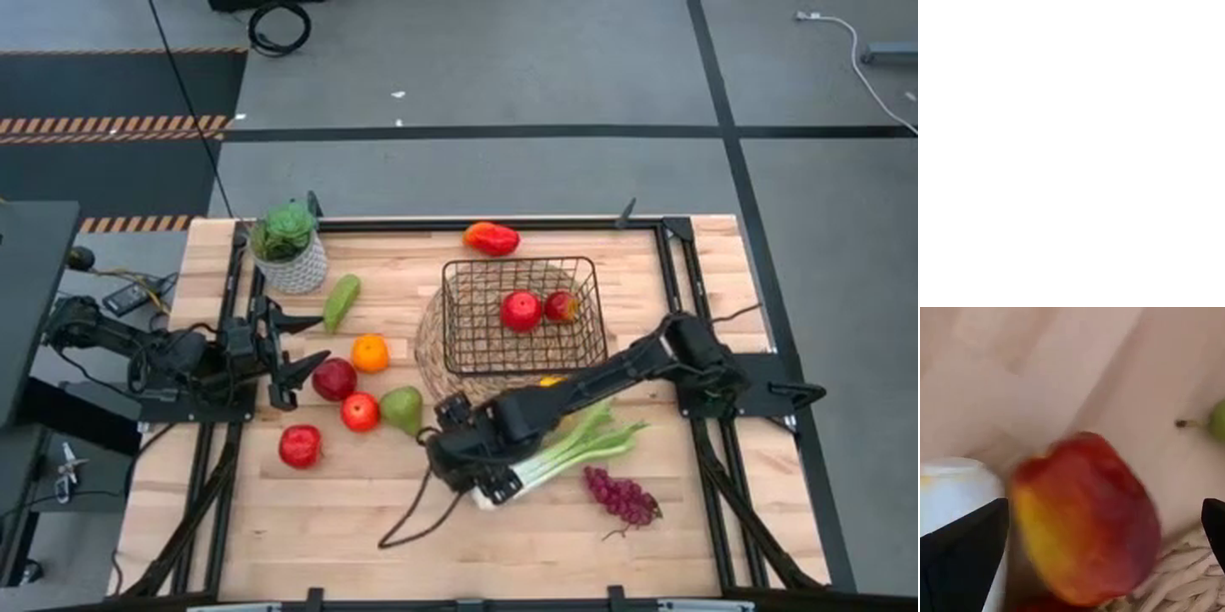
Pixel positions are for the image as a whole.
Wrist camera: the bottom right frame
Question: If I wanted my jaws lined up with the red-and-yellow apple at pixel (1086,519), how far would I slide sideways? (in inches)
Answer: 0.4 inches left

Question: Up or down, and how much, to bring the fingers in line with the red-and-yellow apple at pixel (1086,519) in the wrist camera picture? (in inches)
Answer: 0.3 inches down

